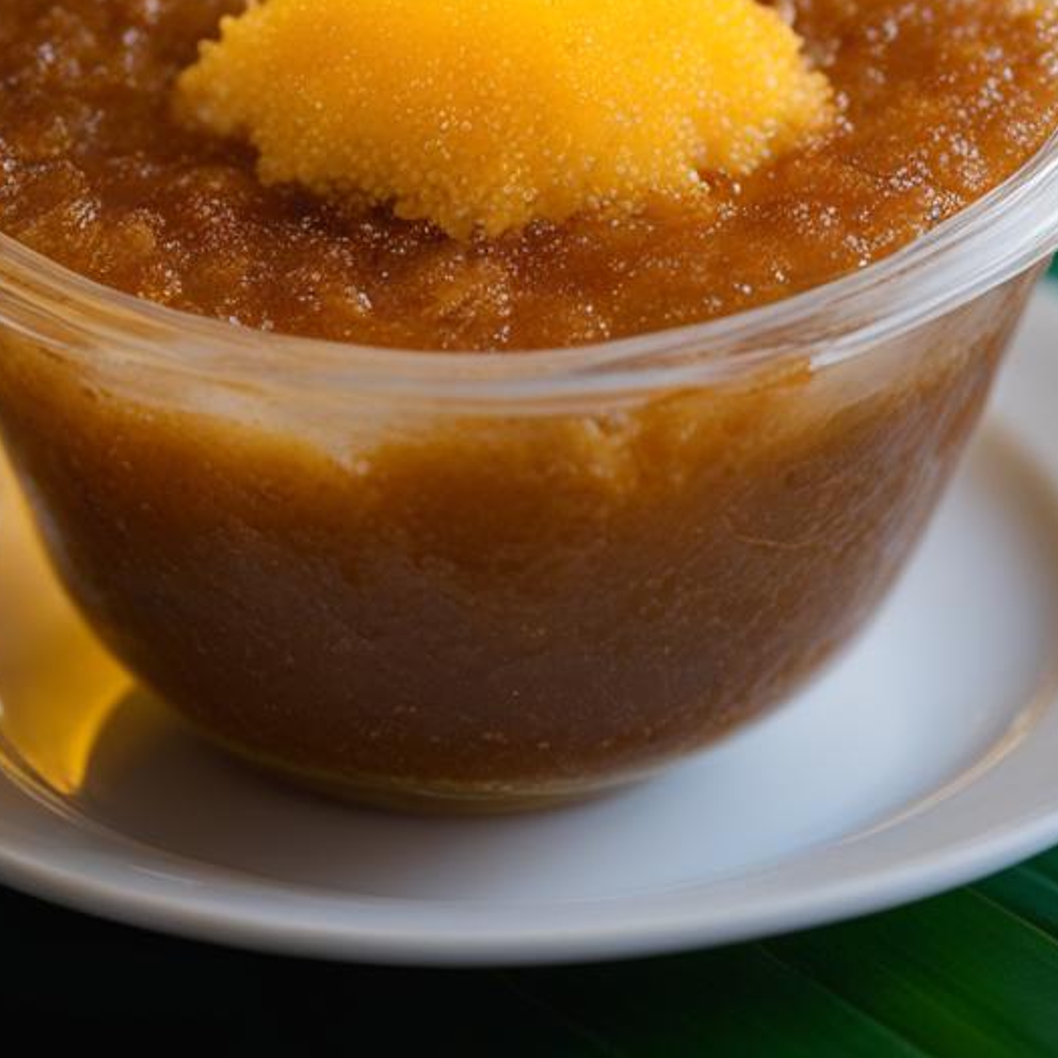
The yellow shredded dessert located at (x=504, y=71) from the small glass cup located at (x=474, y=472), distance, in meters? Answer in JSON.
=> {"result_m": 0.036}
